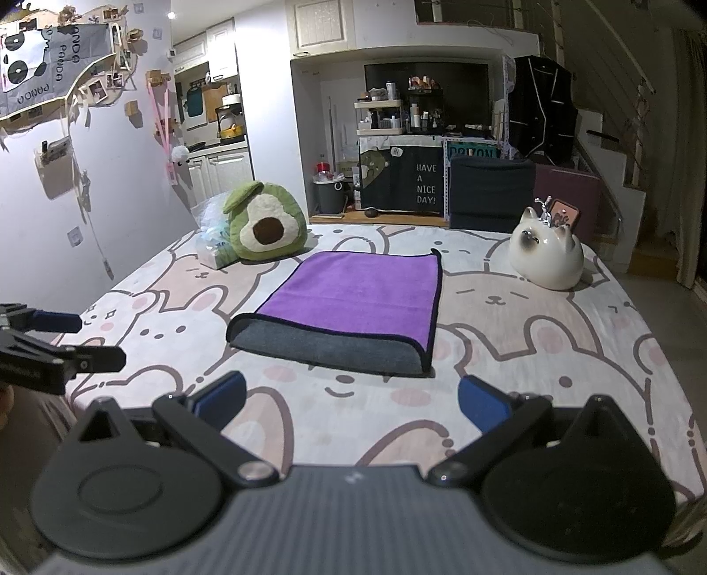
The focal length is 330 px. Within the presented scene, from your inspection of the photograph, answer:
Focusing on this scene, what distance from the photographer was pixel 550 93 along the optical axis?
146.0 centimetres

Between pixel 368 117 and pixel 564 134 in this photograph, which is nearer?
pixel 564 134

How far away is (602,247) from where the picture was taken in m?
1.93

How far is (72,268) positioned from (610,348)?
1.40m

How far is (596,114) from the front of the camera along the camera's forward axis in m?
1.43

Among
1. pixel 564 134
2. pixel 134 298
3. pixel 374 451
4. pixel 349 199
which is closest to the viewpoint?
pixel 374 451

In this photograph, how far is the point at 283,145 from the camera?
2.19 meters

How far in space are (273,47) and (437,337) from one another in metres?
2.35

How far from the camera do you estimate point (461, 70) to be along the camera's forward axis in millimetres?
1917

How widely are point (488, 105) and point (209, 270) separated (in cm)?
234.6

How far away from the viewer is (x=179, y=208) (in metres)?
1.27

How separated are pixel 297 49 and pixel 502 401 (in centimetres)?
243.7

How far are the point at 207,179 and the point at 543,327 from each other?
2.81 metres

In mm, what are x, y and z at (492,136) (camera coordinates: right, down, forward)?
(1016, -1199, 2037)

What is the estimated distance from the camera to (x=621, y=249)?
187.6 cm

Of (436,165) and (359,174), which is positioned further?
(359,174)

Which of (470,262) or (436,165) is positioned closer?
(470,262)

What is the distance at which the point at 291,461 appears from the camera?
311 mm

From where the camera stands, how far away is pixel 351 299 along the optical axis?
55.6 cm

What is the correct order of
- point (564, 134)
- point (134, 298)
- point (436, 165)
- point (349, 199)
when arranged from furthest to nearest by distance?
1. point (349, 199)
2. point (436, 165)
3. point (564, 134)
4. point (134, 298)

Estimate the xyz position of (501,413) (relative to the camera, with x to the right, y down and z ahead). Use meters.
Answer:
(0.047, 0.036, 0.092)

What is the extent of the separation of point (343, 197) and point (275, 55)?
123.2 cm

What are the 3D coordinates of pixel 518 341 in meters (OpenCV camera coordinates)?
(0.242, 0.060, 0.434)
